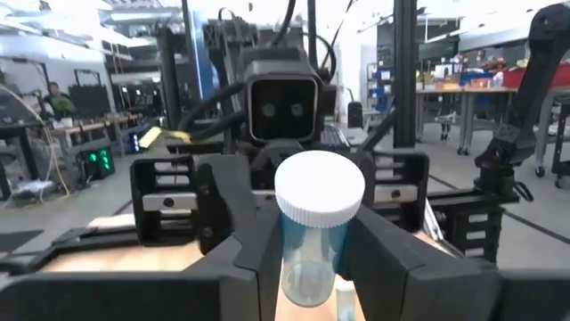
I'm about to grab the white cap at 319,178. How wide is it (centimetres)? Reply in plain English.
That'd be about 2.5 centimeters.
depth of the white cap at 319,178
Use centimetres. Reply in plain English.
8.5 centimeters, roughly.
